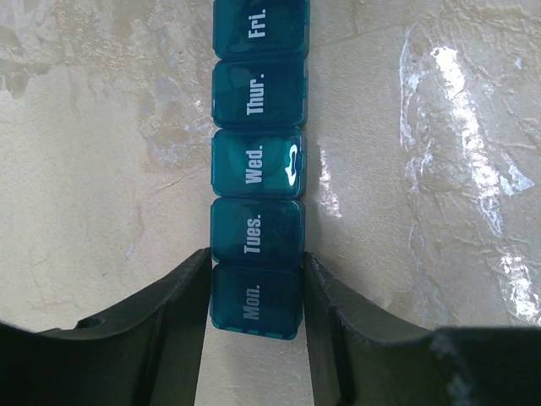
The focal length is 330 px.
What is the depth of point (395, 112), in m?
0.14
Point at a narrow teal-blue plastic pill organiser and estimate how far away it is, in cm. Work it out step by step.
Location: (259, 41)
Opposite edges: (211, 168), (305, 170)
Span in the image = √((305 - 211)² + (170 - 168)²) = 94 px
Real span ≈ 4.0 cm
Depth = focal length × real span / span in the image = 330 × 4.0 / 94 = 14.0 cm
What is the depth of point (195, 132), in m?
0.17
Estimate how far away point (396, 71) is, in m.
0.14
